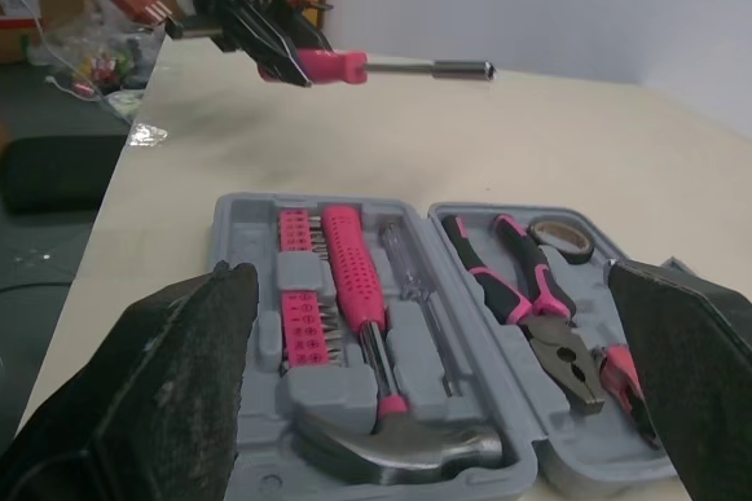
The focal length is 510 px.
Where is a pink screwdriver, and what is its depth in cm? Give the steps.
Position in the image: (326, 67)
Edge pixels: (304, 66), (493, 66)
Apparent size = 493 − 304 = 189 px
Actual size ≈ 11.4 cm
Depth = focal length × actual size / apparent size = 510 × 11.4 / 189 = 30.8 cm
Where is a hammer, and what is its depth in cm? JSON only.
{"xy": [407, 449], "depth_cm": 17.9}
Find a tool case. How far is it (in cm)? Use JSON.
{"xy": [594, 455], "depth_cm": 19.9}
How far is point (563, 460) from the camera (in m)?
0.189
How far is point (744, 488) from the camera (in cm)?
6.2
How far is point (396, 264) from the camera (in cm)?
27.9
